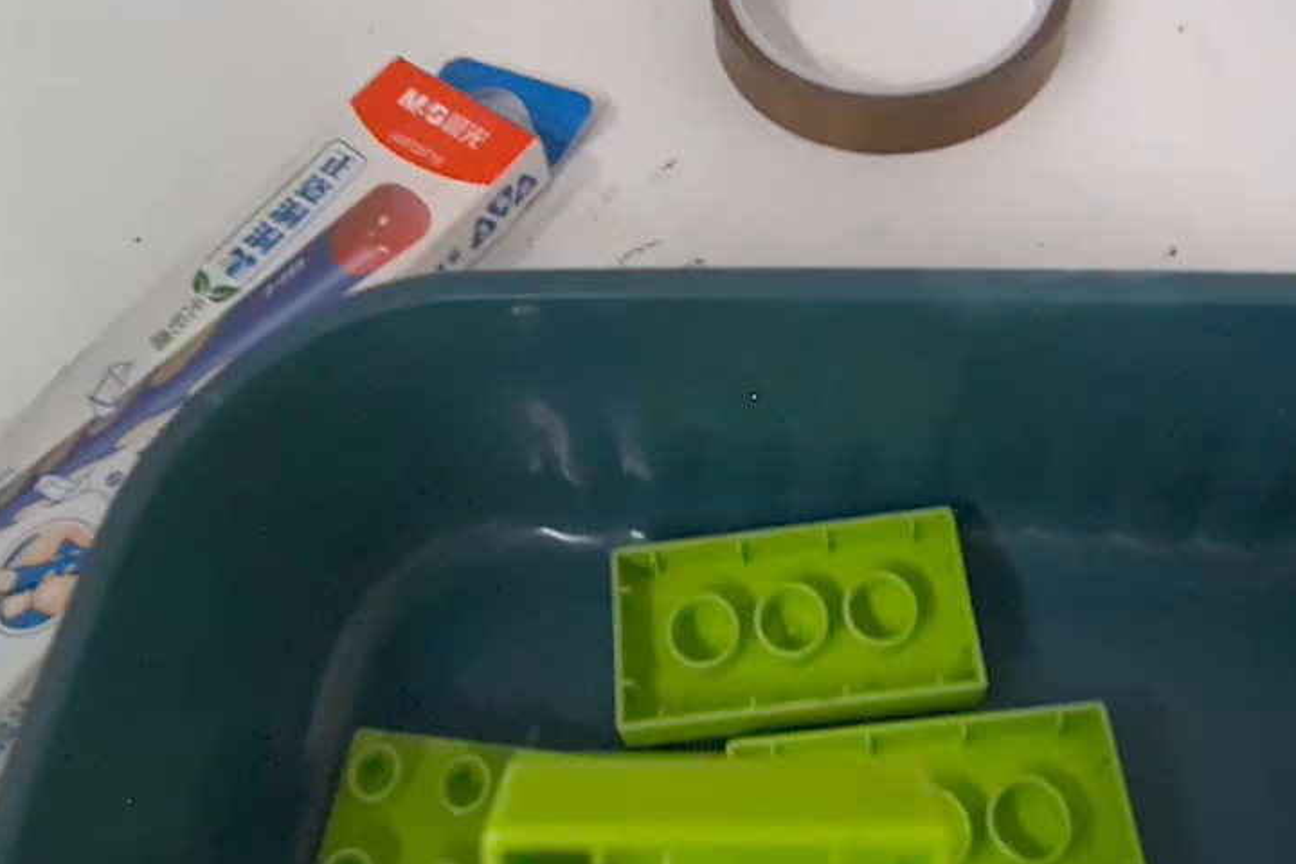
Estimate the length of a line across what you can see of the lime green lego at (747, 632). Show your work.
True size ~ 6.4 cm
Opposite edges: (614, 649), (971, 605)
Size in pixels = sqrt((971 - 614)**2 + (649 - 605)**2) = 360 px
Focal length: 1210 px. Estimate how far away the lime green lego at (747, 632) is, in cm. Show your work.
Distance from the camera = focal length * true size / size in pixels = 1210 * 6.4 / 360 = 21.5 cm
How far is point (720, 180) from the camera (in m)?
0.292
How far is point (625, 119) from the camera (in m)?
0.306
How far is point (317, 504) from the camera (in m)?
0.212
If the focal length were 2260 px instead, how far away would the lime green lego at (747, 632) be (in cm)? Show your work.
Distance from the camera = focal length * true size / size in pixels = 2260 * 6.4 / 360 = 40.2 cm
